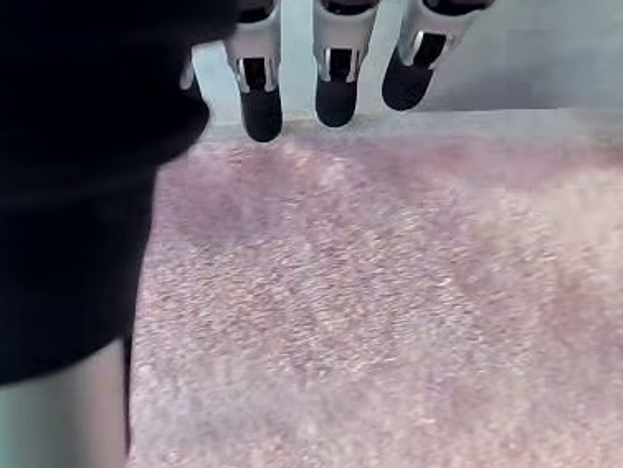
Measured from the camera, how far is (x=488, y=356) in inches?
8.59

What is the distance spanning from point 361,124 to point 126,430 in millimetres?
167

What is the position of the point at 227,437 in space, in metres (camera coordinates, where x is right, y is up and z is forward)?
(-0.038, -0.090, 0.221)

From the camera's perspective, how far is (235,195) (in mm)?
219

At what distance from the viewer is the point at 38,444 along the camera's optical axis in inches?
2.38

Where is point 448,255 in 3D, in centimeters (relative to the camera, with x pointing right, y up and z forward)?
(5.8, -0.9, 21.7)

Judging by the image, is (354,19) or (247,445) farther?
(247,445)

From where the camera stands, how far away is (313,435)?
0.724ft

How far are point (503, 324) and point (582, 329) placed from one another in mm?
32

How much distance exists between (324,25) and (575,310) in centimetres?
15.8

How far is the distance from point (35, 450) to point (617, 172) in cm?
22.7

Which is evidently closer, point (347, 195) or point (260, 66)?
point (260, 66)

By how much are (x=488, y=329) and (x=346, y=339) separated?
0.197 feet

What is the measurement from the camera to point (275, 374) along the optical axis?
220mm

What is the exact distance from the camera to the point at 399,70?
0.553 feet

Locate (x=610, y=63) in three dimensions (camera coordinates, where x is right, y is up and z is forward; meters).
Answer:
(0.123, 0.071, 0.215)

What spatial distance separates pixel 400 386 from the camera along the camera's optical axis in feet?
0.720

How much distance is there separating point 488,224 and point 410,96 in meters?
0.067

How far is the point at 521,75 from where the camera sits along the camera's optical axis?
217 mm

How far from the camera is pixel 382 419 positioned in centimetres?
22.0
